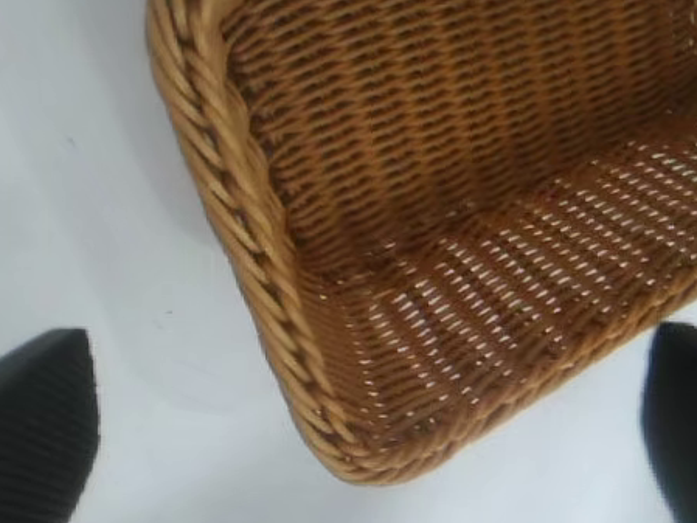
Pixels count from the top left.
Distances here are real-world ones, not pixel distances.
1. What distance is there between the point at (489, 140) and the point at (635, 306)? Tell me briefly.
Somewhere around 9.2 centimetres.
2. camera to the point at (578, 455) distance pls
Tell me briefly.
It's about 44.9 centimetres away.
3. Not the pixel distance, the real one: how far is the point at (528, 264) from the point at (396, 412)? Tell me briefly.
9.0 centimetres or so.
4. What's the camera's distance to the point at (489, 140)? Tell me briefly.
33.7 centimetres or so.
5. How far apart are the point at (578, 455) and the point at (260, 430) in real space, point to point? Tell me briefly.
I'd say 19.4 centimetres.
